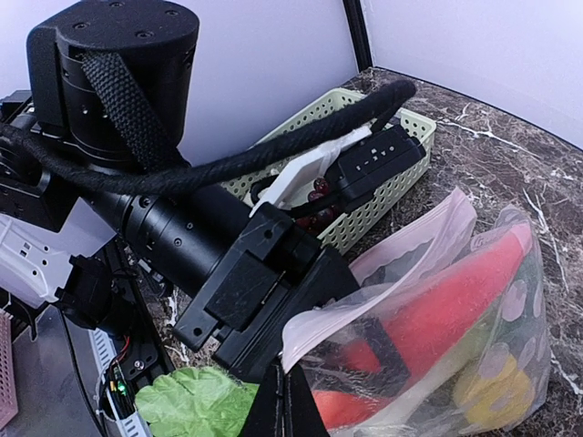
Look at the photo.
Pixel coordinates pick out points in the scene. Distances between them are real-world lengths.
Distance (pixel column 334, row 25, pixel column 247, row 238): 71.3 cm.
Distance (pixel column 339, row 231, pixel column 132, row 294): 34.5 cm.
Distance (pixel column 154, row 229, pixel column 361, row 235): 31.2 cm.
viewer distance to pixel column 339, row 231: 35.7 cm.
